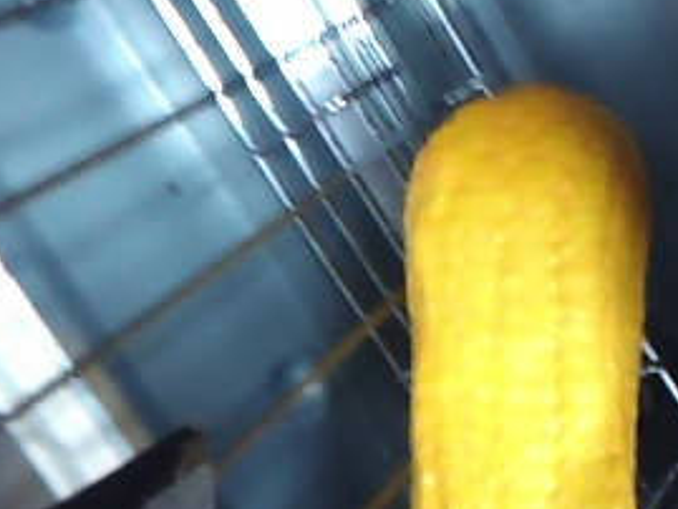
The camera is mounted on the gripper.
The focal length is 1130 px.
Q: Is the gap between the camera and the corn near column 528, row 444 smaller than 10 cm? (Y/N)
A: N
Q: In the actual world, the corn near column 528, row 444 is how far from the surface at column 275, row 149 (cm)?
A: About 15.2 cm, straight-line.
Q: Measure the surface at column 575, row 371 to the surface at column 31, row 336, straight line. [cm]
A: Roughly 10.7 cm in a straight line.
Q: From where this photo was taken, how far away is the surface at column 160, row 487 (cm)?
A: I'd estimate 11.4 cm.
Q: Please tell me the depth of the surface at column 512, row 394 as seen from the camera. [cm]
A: About 14.0 cm from the camera.
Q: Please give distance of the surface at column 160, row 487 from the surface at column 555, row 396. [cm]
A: Roughly 5.1 cm.
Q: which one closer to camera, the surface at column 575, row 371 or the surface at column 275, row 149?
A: The surface at column 575, row 371 sits closer.
